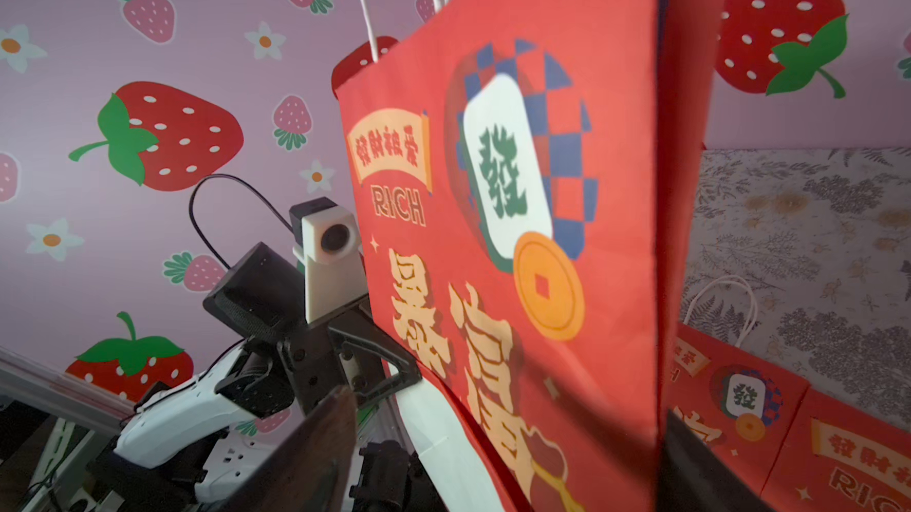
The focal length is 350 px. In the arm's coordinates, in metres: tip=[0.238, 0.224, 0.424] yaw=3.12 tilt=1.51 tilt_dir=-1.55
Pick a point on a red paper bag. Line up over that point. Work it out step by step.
Red paper bag: pixel (512, 186)
Where the gripper would land: (539, 449)
Error right in the picture ≈ 0.035 m (as if seen from straight overhead; perspective puts the point's pixel left of the landing spot)
Error up in the picture ≈ 0.024 m
Picture right, in the arm's axes = (cos(yaw), sin(yaw)) = (cos(3.12), sin(3.12)) = (-1.000, 0.022)
Picture up, in the arm's axes = (-sin(yaw), cos(yaw)) = (-0.022, -1.000)
Move = error right * picture right + error up * picture up = 0.035 * (-1.000, 0.022) + 0.024 * (-0.022, -1.000) = (-0.036, -0.023) m
Target = tip + move = (0.238, 0.224) + (-0.036, -0.023) = (0.202, 0.201) m
Distance to move = sqrt((-0.036)^2 + (-0.023)^2) = 0.043 m
Lined up already (within 0.02 m)? 0.043 >= 0.02, so no
